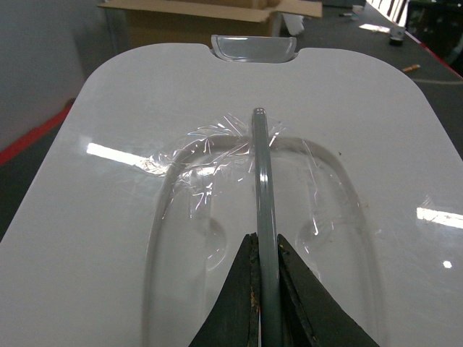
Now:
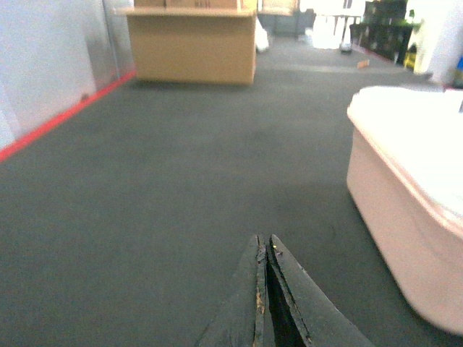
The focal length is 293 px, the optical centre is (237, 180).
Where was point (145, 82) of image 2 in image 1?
hidden
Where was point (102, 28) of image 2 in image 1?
[98, 18]
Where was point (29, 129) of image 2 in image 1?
out of view
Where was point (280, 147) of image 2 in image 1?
hidden
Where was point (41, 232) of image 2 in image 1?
out of view
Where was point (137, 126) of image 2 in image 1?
hidden
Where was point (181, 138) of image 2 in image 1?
hidden
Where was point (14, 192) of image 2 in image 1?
out of view
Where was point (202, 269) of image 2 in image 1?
out of view
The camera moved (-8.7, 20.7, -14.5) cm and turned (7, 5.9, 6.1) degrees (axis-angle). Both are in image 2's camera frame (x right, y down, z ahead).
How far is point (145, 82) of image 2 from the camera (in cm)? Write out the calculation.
In image 1: hidden, so can't triangulate
Estimated depth ≈ 112.6 cm
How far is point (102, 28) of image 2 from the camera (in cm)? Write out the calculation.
In image 1: (98, 18)
Lens distortion: small
With the camera's turn undone = (98, 18) rotated by (-7, -5.9, -6.1) degrees = (53, 71)
Shift in x = 53 - 102 = -49 px
Pixels from centre = 53 - 237 = -184 px
Depth = (focal length · move right - pixels from centre · move ahead) / shift = (293 · (-8.7) - (-184) · (-14.5)) / (-49) = (-2549.1 - 2668) / (-49) = -5217.1 / (-49) = 106.5 cm
